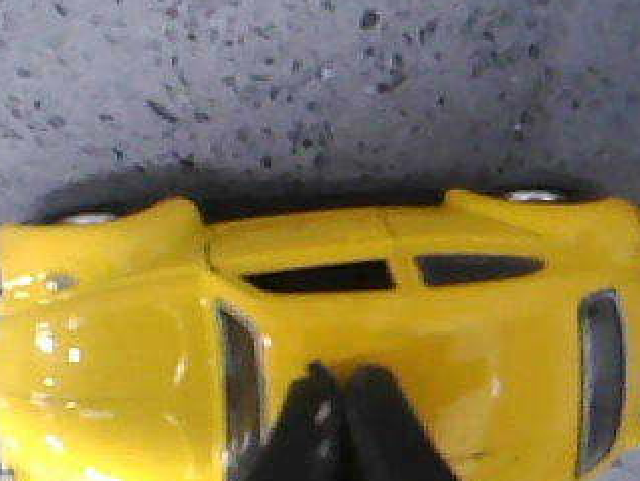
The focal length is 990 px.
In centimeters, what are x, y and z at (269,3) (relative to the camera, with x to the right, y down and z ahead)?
(-0.8, -3.7, 15.3)

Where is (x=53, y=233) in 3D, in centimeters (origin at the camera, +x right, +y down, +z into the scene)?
(-3.8, -0.1, 14.1)

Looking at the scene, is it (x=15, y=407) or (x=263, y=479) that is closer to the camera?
(x=263, y=479)

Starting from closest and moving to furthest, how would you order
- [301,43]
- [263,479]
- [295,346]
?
[263,479]
[295,346]
[301,43]

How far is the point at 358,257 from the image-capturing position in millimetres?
139

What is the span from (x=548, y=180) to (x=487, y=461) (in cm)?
5.2

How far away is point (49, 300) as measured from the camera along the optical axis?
0.14 m

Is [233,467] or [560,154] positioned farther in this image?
[560,154]

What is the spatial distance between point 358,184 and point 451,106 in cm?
2.0

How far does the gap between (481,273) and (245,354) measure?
0.04 metres

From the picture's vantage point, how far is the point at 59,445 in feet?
0.45

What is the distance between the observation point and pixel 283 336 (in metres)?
0.13

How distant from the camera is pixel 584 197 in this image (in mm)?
167

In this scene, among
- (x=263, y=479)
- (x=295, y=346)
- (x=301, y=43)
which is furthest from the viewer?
(x=301, y=43)

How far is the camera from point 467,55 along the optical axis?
159 millimetres

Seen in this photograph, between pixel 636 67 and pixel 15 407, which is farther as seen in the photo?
pixel 636 67

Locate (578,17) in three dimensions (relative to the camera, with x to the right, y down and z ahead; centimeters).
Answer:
(4.2, -3.6, 15.9)

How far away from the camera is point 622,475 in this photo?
18.0cm

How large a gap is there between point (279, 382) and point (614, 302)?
52 mm

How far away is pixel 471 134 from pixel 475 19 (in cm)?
1.9

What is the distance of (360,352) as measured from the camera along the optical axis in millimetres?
131

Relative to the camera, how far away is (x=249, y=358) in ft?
0.43

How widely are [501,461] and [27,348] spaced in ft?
0.22
